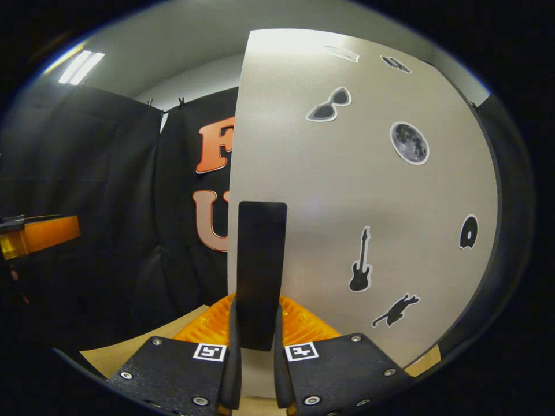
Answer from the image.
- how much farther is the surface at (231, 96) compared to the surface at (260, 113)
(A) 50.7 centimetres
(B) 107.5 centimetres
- A
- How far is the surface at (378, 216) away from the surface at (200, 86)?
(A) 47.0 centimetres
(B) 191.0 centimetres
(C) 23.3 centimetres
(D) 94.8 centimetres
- B
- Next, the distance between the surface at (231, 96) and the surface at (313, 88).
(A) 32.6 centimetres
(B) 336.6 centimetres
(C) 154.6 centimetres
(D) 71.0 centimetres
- D
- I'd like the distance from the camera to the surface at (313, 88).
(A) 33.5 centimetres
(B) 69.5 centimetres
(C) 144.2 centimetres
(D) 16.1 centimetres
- D
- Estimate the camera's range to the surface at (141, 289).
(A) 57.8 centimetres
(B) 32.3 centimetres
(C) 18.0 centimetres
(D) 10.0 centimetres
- A
